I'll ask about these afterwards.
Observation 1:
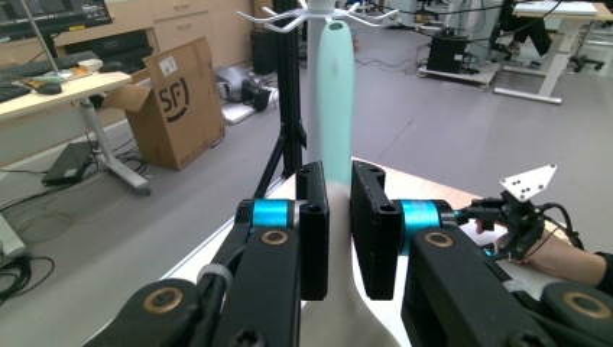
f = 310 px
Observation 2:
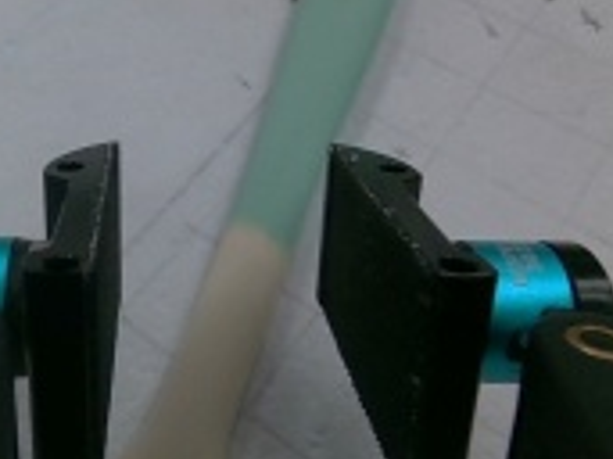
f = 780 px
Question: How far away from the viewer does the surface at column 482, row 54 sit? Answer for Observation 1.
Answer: 3.20 meters

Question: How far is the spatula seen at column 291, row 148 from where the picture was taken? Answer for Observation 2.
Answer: 0.14 meters

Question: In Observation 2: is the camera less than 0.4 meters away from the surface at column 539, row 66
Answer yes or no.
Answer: Yes

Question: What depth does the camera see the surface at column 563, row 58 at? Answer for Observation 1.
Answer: 2.62 meters

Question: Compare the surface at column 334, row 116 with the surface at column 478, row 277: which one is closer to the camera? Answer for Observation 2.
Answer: The surface at column 478, row 277

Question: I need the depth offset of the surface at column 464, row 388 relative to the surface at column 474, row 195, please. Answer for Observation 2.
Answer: -0.06 meters

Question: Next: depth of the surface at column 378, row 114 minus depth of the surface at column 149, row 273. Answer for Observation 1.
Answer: 1.22 meters

